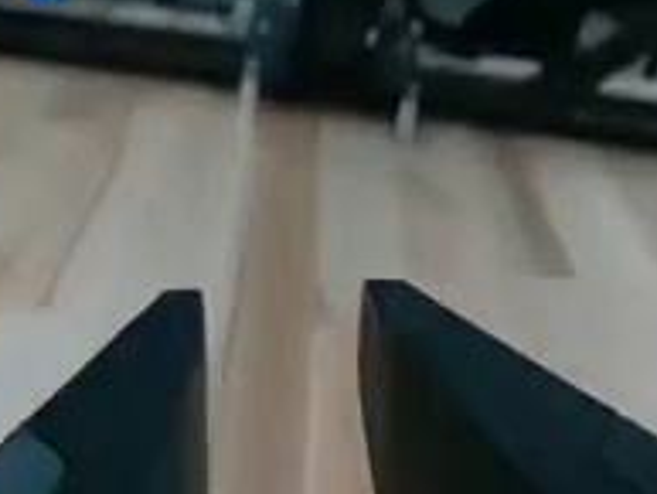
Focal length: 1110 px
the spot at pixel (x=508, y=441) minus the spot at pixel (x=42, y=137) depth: -54 cm
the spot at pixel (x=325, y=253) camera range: 55 cm
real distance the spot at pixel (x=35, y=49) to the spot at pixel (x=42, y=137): 16 cm
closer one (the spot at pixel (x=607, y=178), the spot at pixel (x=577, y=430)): the spot at pixel (x=577, y=430)
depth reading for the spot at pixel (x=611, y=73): 78 cm
